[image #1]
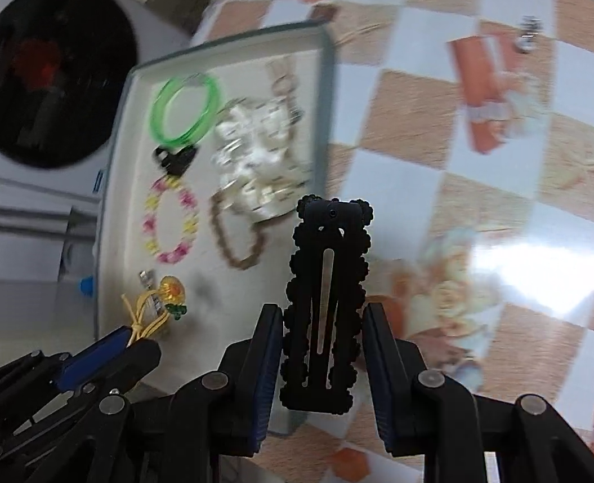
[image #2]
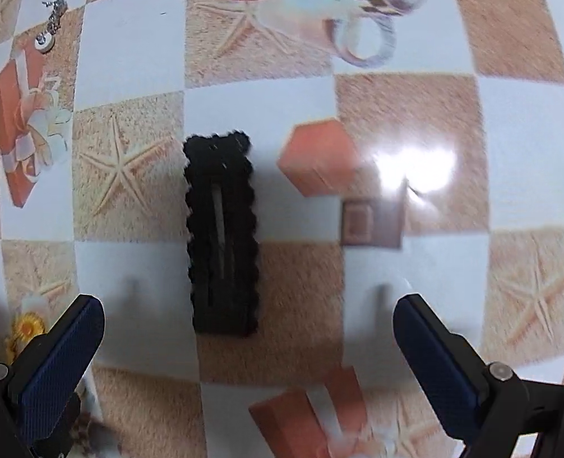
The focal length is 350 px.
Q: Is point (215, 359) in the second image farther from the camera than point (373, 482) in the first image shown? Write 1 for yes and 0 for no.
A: 0
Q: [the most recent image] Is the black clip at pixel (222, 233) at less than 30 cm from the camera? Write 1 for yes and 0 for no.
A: 1
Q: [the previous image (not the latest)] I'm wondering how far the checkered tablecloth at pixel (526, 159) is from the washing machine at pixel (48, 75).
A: Approximately 93.8 cm.
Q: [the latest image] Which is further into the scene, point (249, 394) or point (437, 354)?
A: Point (249, 394).
